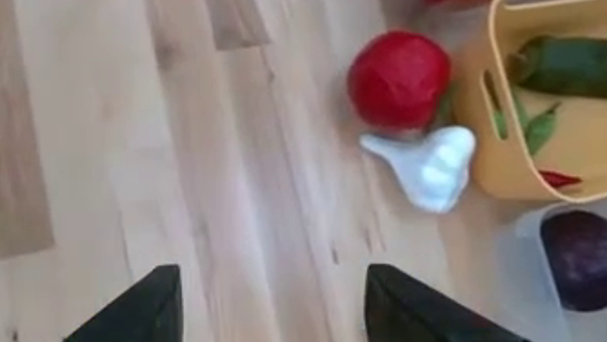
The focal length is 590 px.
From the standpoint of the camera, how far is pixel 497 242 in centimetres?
44.2

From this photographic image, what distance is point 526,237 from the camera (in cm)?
39.6

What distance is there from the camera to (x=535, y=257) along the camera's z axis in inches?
15.35

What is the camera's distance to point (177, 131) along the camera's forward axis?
1.296 ft

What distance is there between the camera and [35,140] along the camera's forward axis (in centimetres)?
36.5

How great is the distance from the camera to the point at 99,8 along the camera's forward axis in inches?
15.61

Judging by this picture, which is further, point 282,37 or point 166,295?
point 282,37

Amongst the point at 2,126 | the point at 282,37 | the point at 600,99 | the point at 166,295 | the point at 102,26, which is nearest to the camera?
the point at 166,295

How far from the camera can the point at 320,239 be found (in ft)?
1.345

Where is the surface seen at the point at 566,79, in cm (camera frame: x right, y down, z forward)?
(19.0, -6.7, 46.3)

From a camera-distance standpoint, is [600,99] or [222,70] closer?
[222,70]

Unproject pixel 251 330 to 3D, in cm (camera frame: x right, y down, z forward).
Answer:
(-3.5, 10.5, 38.3)

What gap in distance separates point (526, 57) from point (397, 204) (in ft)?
0.474

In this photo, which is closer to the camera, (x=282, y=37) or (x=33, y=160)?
(x=33, y=160)

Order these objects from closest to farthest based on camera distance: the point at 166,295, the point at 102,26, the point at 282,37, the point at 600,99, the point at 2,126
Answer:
the point at 166,295 < the point at 2,126 < the point at 102,26 < the point at 282,37 < the point at 600,99

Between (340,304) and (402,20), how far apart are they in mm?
219

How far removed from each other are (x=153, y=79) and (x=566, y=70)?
0.298 m

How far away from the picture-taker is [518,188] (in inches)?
15.95

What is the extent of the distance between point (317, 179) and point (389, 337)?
1.065 ft

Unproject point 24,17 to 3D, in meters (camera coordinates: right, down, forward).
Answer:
(-0.190, -0.105, 0.380)

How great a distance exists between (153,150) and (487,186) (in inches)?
9.30

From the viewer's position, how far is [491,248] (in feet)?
1.464

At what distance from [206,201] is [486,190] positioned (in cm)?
20.1
